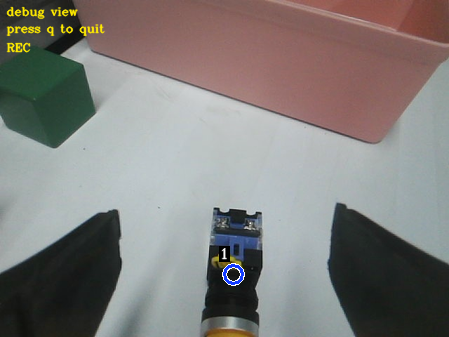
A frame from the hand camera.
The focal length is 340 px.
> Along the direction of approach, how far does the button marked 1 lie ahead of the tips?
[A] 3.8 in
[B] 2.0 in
B
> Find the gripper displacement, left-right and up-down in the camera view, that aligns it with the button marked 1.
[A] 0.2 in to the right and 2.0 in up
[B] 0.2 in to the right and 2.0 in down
B
